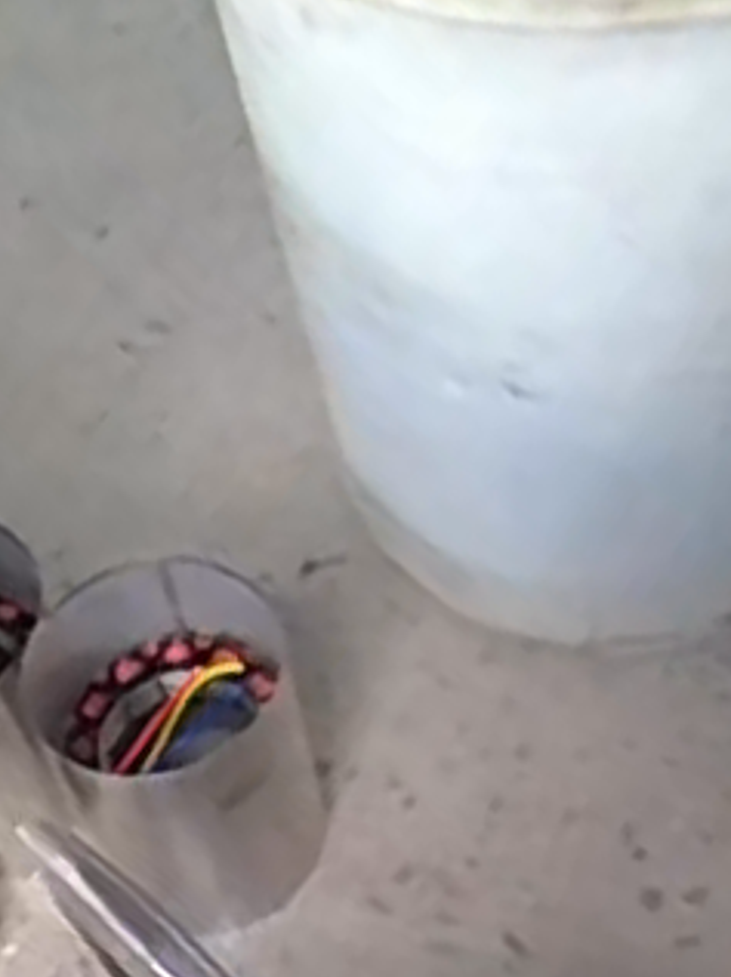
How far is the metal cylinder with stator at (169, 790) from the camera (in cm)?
91.9
